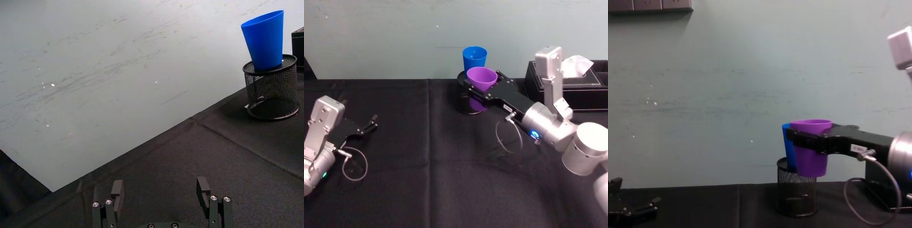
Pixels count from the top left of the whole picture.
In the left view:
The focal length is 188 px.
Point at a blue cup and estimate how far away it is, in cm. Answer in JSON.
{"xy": [266, 38], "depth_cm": 29.9}
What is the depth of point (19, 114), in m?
0.60
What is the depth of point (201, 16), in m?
0.68
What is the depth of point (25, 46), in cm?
55.0
